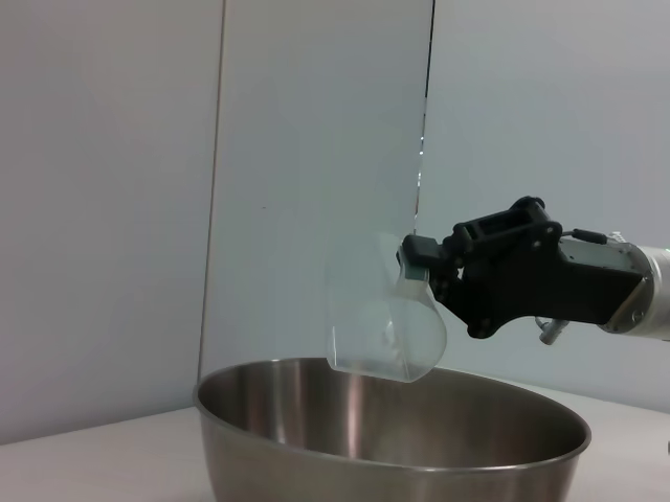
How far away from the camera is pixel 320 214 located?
30.45 inches

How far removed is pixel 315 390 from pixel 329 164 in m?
0.40

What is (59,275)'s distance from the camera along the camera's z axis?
20.70 inches

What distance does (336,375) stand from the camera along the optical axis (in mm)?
439

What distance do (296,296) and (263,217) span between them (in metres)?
0.11

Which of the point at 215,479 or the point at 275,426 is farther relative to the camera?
the point at 275,426

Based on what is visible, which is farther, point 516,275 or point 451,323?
point 451,323

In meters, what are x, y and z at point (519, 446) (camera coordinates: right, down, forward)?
(0.115, 0.115, 0.385)

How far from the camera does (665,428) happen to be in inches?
27.00

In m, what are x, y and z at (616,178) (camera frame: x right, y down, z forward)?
(0.356, -0.093, 0.795)

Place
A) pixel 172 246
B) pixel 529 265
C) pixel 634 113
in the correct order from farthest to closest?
pixel 634 113, pixel 172 246, pixel 529 265

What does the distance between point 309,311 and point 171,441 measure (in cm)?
27.7

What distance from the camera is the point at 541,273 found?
0.39m

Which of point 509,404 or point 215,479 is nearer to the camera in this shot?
point 215,479

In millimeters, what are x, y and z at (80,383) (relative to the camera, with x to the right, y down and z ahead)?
(-211, 111, 547)

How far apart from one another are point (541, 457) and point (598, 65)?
0.61 meters

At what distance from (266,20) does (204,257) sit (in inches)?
10.38

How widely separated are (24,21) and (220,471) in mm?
381

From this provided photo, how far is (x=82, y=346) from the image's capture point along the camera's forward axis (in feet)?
1.79

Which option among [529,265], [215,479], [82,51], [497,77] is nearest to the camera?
[215,479]

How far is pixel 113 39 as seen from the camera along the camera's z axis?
54.8 centimetres

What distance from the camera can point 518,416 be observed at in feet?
1.30

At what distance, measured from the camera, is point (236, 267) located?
67.1 cm
